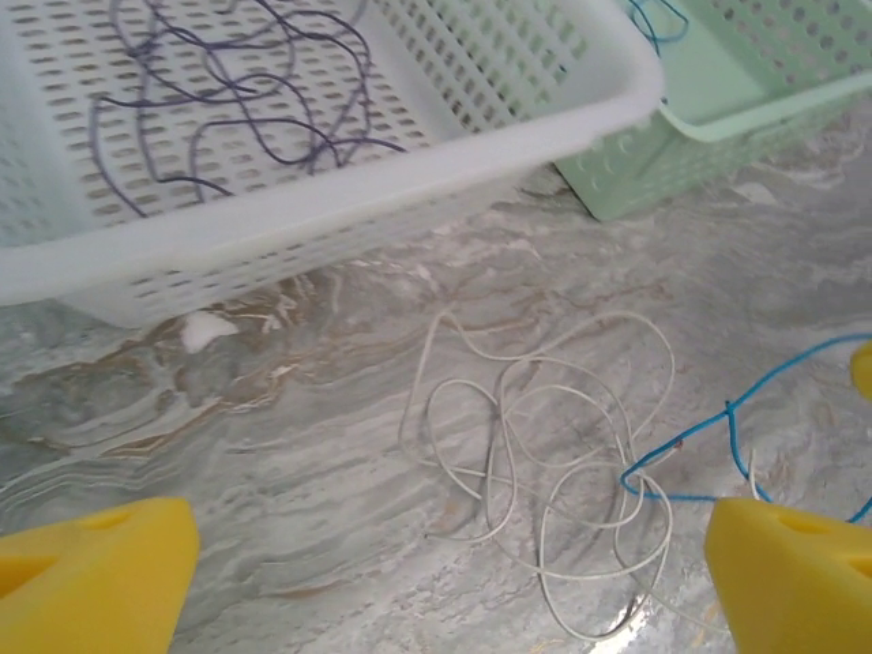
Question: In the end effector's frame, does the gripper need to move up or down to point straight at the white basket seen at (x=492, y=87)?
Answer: up

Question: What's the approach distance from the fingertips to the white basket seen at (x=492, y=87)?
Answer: approx. 9.1 inches

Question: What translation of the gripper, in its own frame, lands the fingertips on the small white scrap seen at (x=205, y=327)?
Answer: 4.1 inches to the left, then 1.0 inches down, then 5.3 inches forward

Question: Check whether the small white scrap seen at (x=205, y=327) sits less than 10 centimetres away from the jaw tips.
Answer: no

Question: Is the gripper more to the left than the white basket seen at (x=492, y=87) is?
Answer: yes

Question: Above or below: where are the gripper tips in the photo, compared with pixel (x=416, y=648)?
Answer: above

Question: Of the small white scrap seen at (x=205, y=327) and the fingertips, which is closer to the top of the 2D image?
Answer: the small white scrap seen at (x=205, y=327)

